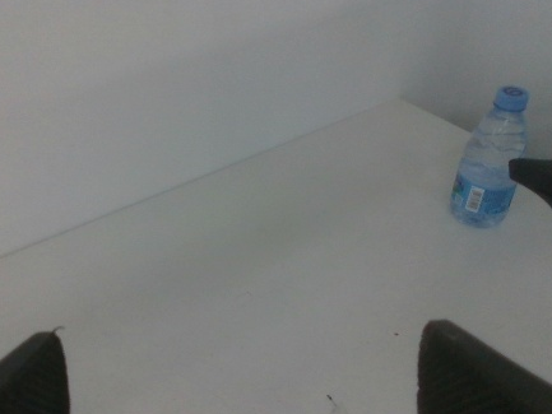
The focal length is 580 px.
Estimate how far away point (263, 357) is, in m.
0.552
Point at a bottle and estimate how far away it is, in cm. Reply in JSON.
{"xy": [483, 190], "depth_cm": 64.0}
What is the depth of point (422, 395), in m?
0.117
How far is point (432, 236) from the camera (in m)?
0.675
